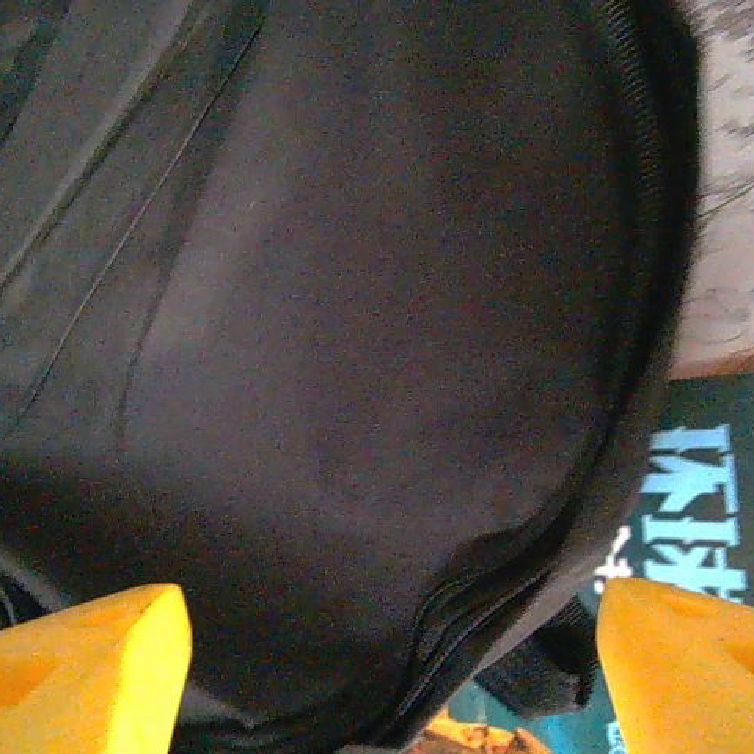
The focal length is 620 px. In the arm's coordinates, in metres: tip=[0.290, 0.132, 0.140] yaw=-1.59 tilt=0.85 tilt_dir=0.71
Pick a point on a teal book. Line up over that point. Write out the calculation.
Teal book: pixel (715, 527)
Where the gripper would land: (625, 536)
Offset right in the picture ≈ 0.025 m
Offset up in the picture ≈ 0.004 m
Picture right, in the arm's axes = (cos(yaw), sin(yaw)) = (cos(-1.59), sin(-1.59)) = (-0.019, -1.000)
Picture up, in the arm's axes = (-sin(yaw), cos(yaw)) = (1.000, -0.019)
Move = offset right * picture right + offset up * picture up = 0.025 * (-0.019, -1.000) + 0.004 * (1.000, -0.019) = (0.004, -0.025) m
New position = tip + move = (0.290, 0.132) + (0.004, -0.025) = (0.294, 0.107) m
Length of the move = sqrt(0.004^2 + (-0.025)^2) = 0.025 m
Lined up before moving (within 0.02 m)? 0.025 >= 0.02, so no
